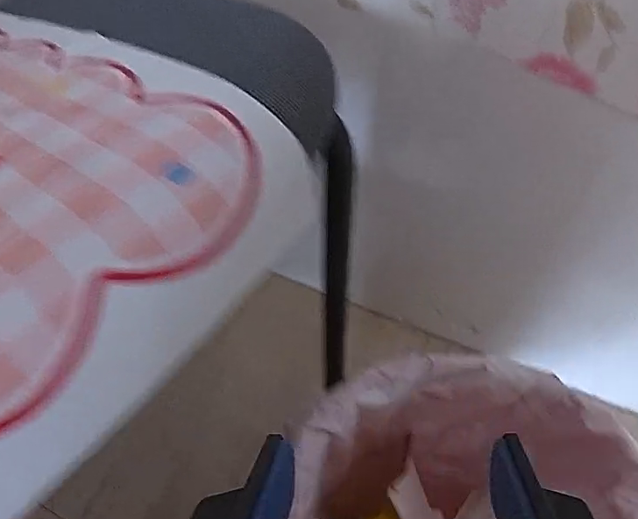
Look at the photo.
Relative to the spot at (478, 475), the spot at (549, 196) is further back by 12.6 centimeters.
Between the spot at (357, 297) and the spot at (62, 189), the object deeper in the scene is the spot at (357, 297).
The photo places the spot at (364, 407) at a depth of 34.7 centimeters.
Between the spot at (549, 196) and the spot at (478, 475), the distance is 30.8 centimeters.
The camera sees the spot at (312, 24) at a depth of 53.9 centimeters.
